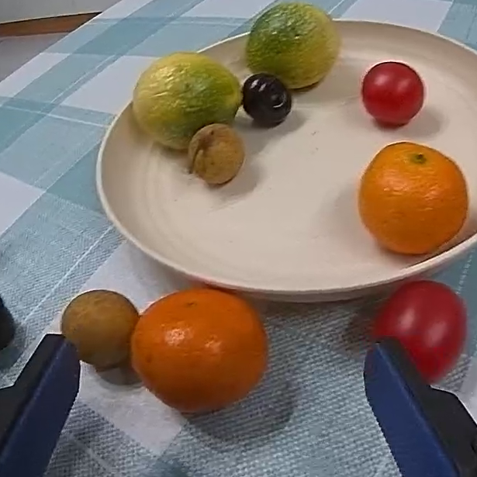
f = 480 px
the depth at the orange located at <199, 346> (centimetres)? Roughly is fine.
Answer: That's 12 centimetres.
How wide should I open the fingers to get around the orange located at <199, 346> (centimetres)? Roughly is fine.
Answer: Roughly 4 centimetres.
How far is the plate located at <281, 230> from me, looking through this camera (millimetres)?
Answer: Estimated at 176 millimetres.
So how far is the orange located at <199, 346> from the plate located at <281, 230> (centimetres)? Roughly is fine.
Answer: Around 7 centimetres.
